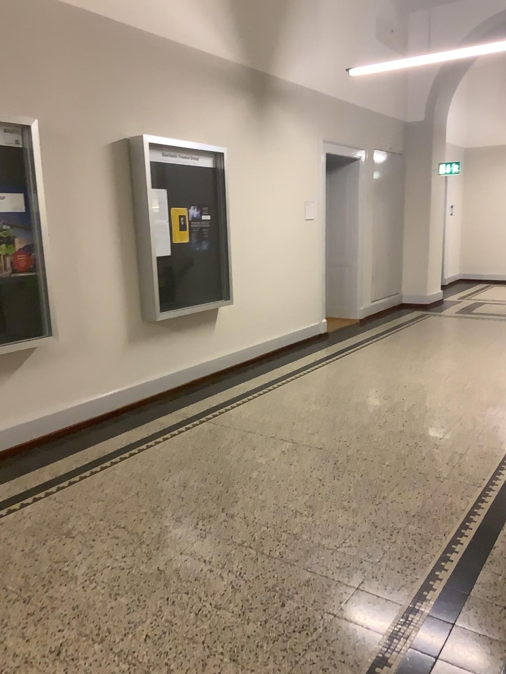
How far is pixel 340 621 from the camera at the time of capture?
2.13m

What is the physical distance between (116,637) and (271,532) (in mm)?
921

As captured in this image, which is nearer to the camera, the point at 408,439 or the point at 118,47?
the point at 408,439

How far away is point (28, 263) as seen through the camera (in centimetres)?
375

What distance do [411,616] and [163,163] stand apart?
3.98 metres

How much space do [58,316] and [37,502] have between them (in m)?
1.43

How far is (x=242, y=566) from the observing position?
2.49 meters

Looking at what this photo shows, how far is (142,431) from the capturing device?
4137mm

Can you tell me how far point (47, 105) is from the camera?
385 centimetres

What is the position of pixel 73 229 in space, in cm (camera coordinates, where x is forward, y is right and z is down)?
(412, -131, -74)

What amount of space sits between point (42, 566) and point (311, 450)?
183 centimetres

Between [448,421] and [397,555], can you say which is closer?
[397,555]

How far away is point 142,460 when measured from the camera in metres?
3.63

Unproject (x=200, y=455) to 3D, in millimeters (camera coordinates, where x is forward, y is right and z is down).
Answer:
(3697, -340, 830)

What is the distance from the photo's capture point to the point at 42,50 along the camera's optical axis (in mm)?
3777

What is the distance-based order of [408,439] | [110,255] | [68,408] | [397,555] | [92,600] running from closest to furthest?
[92,600] → [397,555] → [408,439] → [68,408] → [110,255]

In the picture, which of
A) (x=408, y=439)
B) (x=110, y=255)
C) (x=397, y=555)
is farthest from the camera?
(x=110, y=255)

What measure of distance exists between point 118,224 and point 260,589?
3082 millimetres

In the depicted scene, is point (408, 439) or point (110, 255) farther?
point (110, 255)

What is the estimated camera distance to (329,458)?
3.61 meters

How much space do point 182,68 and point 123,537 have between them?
395 cm

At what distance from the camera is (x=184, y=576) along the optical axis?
7.97ft

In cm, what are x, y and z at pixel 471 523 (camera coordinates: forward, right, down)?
(275, 108, 95)
